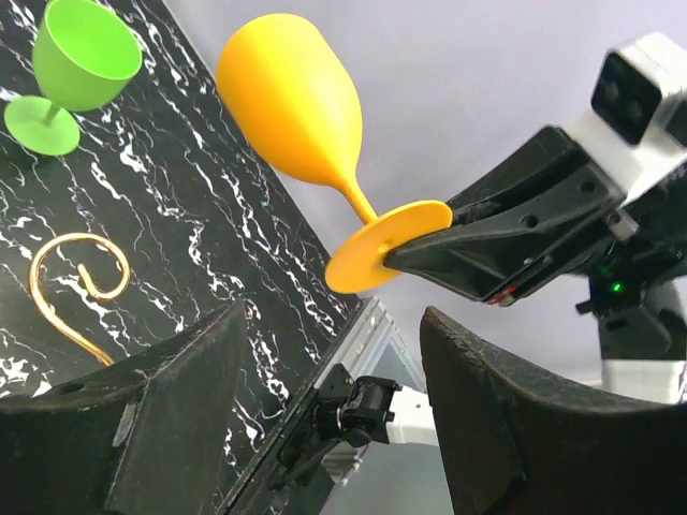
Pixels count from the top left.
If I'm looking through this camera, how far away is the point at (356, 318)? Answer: around 81.3 cm
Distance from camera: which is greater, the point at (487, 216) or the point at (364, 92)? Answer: the point at (364, 92)
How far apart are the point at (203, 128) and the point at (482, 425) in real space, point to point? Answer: around 67.8 cm
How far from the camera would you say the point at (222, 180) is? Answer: around 66.6 cm
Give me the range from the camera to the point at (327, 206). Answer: around 78.7 cm
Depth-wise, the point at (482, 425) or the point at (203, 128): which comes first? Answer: the point at (482, 425)
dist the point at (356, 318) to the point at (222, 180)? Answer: around 35.5 cm
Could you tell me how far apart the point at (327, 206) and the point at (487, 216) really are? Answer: around 55.4 cm
